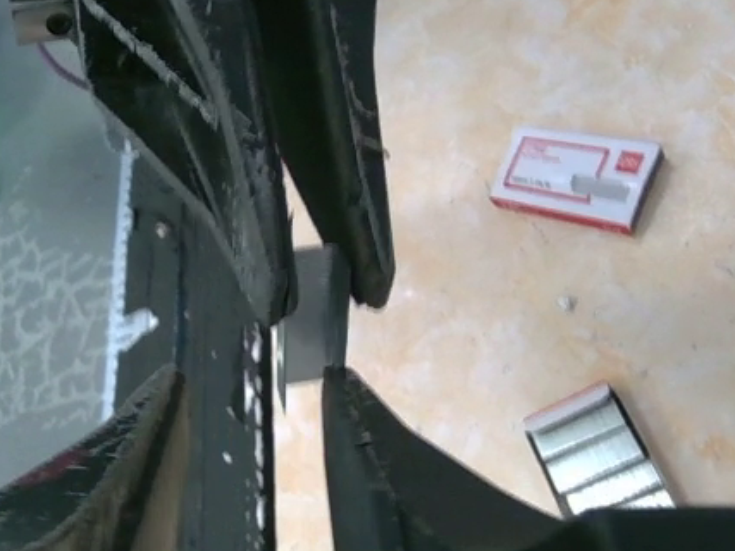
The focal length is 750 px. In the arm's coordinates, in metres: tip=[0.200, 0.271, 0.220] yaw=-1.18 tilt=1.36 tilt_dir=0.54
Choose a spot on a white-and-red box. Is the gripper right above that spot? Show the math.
White-and-red box: pixel (574, 174)
Going straight down, the gripper lands at: (553, 512)
Error right in the picture ≈ 0.036 m
Error up in the picture ≈ 0.144 m
Picture right, in the arm's axes = (cos(yaw), sin(yaw)) = (cos(-1.18), sin(-1.18)) = (0.381, -0.925)
Picture up, in the arm's axes = (-sin(yaw), cos(yaw)) = (0.925, 0.381)
Move = error right × picture right + error up × picture up = 0.036 × (0.381, -0.925) + 0.144 × (0.925, 0.381) = (0.147, 0.022) m
Target = tip + move = (0.200, 0.271) + (0.147, 0.022) = (0.347, 0.293) m
Distance to move = √(0.147² + 0.022²) = 0.149 m
Lined up (within 0.02 m)? 0.149 ≥ 0.02, so no
